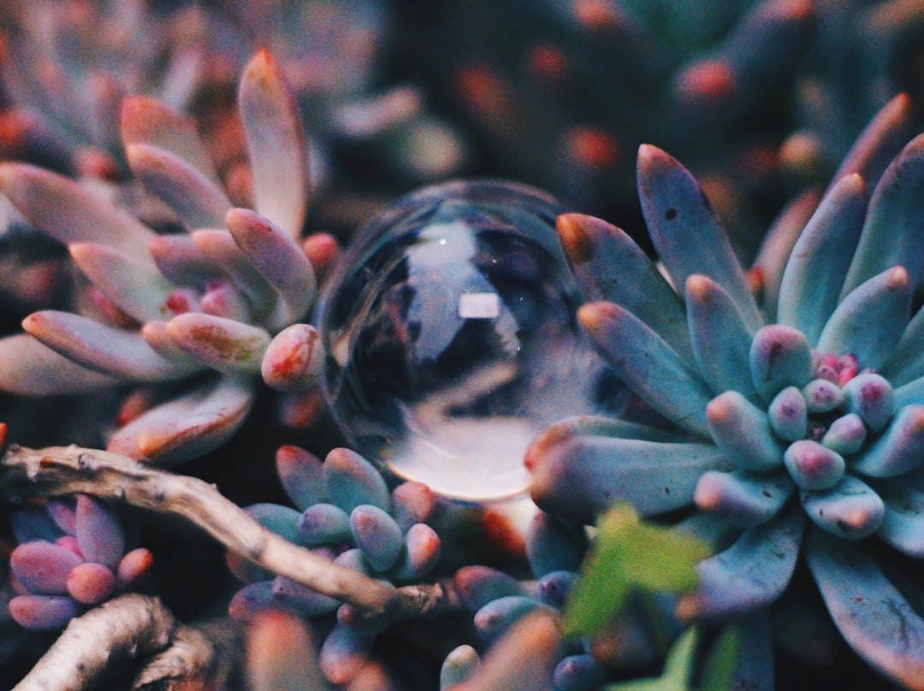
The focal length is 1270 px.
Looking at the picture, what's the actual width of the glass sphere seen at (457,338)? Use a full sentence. For the glass sphere seen at (457,338), the width is 4.8 cm.
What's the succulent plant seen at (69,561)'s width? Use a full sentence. The succulent plant seen at (69,561) is approximately 2.1 cm in width.
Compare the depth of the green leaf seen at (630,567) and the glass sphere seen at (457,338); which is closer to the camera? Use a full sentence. Of the green leaf seen at (630,567) and the glass sphere seen at (457,338), the camera is closer to the green leaf.
